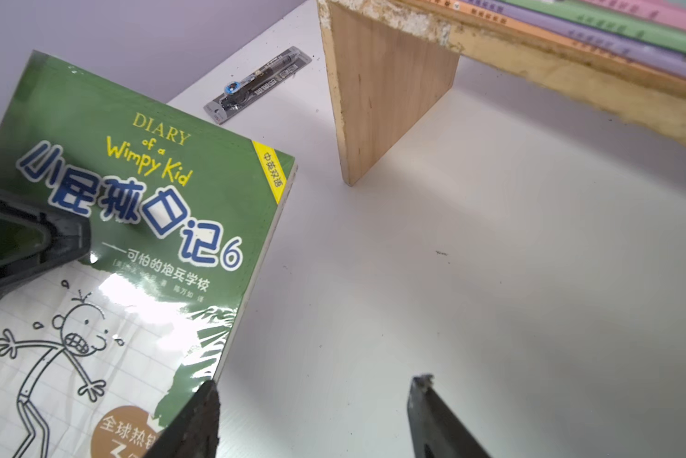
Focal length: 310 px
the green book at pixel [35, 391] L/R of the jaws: left
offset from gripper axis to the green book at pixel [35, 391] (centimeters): 14.5 left / 6.0 down
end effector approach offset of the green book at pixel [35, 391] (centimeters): 4.5
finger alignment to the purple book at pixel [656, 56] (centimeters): 11.8 right / 8.7 up
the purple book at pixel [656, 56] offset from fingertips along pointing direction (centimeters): 5.7
